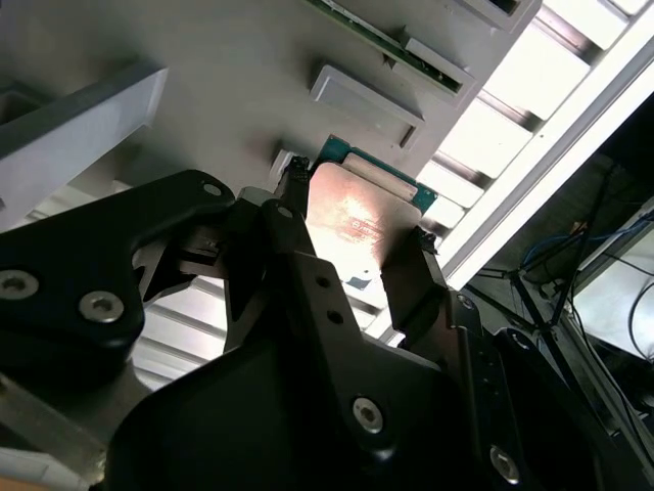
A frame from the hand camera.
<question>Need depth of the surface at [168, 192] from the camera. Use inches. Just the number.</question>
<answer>3.8</answer>
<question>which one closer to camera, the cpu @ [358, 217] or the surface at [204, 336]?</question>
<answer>cpu @ [358, 217]</answer>
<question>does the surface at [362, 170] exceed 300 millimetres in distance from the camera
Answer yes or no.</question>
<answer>no</answer>
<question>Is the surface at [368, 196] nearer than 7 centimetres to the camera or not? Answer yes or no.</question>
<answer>no</answer>
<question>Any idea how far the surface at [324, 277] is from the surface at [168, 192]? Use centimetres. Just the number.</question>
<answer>4.3</answer>
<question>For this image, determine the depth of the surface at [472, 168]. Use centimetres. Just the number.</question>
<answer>23.3</answer>
